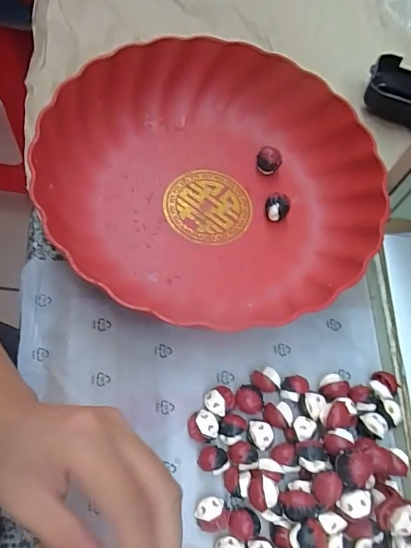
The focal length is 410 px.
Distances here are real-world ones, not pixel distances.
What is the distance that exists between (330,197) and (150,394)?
21.6 cm

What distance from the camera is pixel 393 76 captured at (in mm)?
432

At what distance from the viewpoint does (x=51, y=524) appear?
149 millimetres

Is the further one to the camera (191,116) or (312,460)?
(191,116)

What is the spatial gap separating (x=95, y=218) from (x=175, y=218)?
0.062m

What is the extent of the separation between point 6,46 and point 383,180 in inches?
29.57

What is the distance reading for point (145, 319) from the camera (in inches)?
11.33

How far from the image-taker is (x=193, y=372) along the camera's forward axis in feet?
0.910

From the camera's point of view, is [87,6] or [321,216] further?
[87,6]

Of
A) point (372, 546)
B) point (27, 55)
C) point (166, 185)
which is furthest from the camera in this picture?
point (27, 55)

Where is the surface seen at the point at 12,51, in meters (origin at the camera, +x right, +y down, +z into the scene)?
(-0.346, -0.381, 0.800)

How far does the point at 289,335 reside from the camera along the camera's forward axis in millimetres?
300

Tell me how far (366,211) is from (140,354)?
0.196m

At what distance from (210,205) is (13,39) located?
64.4cm

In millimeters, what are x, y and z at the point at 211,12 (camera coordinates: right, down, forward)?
(3, -248, 462)

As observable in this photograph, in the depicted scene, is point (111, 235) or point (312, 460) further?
point (111, 235)

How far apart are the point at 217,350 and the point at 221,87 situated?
0.225 m

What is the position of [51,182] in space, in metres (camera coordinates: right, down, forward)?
(-0.110, -0.062, 0.305)

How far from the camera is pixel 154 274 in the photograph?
1.011ft

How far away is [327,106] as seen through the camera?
361mm

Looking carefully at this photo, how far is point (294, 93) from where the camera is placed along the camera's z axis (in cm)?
37.5

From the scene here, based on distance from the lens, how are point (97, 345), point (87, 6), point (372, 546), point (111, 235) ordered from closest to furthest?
point (372, 546) < point (97, 345) < point (111, 235) < point (87, 6)

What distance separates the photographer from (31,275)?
0.295m
